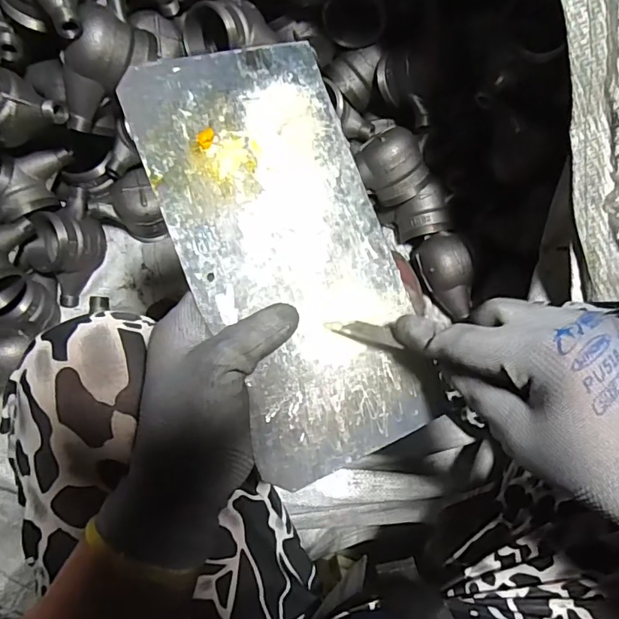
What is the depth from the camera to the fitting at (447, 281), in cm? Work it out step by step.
Edge pixels: (435, 234), (463, 319)
Actual size across the line of sight ≈ 12.0 cm
Size in the image = √((463 - 435)² + (319 - 234)²) = 89 px
Focal length ≈ 500 px
Distance from the camera = focal length · actual size / size in the image = 500 · 12.0 / 89 = 67.4 cm
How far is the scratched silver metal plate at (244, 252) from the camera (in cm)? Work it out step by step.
Edge pixels: (207, 53), (360, 456)
Actual size across the line of sight ≈ 23.9 cm
Size in the image = √((360 - 207)² + (456 - 53)²) = 431 px
Distance from the camera = focal length · actual size / size in the image = 500 · 23.9 / 431 = 27.7 cm
